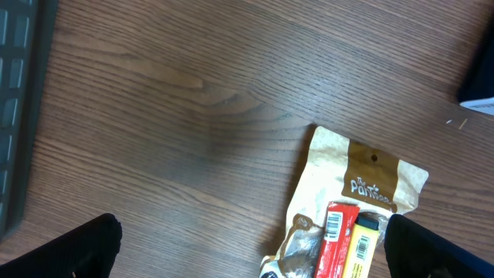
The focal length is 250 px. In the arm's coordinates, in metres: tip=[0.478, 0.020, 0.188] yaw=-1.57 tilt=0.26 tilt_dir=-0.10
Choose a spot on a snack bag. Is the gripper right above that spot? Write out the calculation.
Snack bag: pixel (353, 174)
Spot straight below the gripper: (242, 136)
Offset right in the image ≈ 0.116 m
Offset up in the image ≈ -0.034 m
Image right, in the arm's axes = (cos(yaw), sin(yaw)) = (cos(-1.57), sin(-1.57)) = (0.001, -1.000)
Image up, in the arm's axes = (-sin(yaw), cos(yaw)) = (1.000, 0.001)
Move = offset right × image right + offset up × image up = 0.116 × (0.001, -1.000) + (-0.034) × (1.000, 0.001) = (-0.034, -0.116) m
New position = tip + move = (0.478, 0.020) + (-0.034, -0.116) = (0.444, -0.096) m
Distance to move = √((-0.034)² + (-0.116)²) = 0.121 m
Lined up (within 0.02 m)? 0.121 ≥ 0.02, so no
